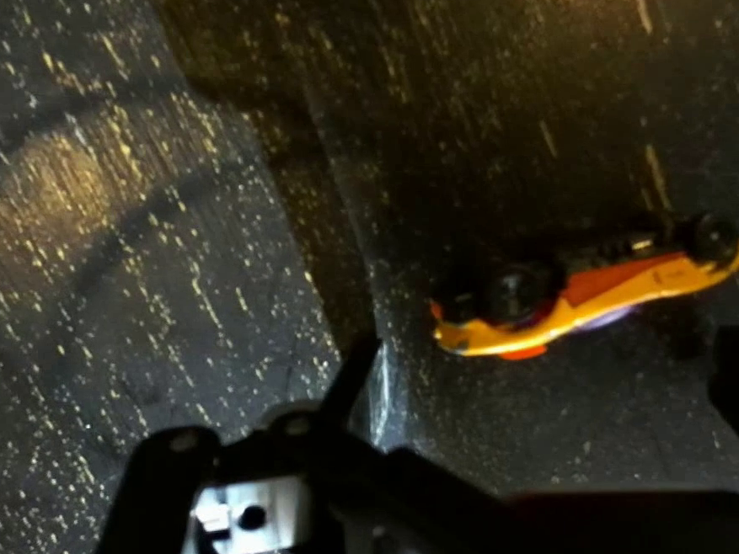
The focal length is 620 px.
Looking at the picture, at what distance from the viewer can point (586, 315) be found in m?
0.14

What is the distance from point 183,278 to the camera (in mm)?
151

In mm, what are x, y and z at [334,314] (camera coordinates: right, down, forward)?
(-8, 9, 154)

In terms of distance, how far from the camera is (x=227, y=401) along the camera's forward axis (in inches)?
6.17

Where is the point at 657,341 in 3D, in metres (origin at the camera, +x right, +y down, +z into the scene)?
(0.077, 0.017, 0.158)

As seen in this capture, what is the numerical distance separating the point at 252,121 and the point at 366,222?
3.5 cm

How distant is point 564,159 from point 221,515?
0.11 m

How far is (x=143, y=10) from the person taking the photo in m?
0.14

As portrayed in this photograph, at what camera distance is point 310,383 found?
0.513 ft

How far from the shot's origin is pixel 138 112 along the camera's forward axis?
5.69 inches

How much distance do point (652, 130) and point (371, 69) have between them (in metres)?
0.07

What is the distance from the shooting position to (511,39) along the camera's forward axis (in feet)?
0.47

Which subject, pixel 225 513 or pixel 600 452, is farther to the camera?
pixel 600 452

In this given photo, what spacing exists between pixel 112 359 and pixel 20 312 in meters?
0.02

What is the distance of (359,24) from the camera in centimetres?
14.2

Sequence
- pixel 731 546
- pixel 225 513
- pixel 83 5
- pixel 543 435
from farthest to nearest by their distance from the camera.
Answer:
pixel 543 435 → pixel 83 5 → pixel 225 513 → pixel 731 546

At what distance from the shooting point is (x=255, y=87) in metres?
0.14

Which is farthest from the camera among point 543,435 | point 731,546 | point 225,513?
point 543,435

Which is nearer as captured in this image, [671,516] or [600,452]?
[671,516]

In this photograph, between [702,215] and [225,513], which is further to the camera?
[702,215]

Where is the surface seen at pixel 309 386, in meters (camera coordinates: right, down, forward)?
(-0.015, 0.027, 0.157)

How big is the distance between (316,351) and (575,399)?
0.228 ft
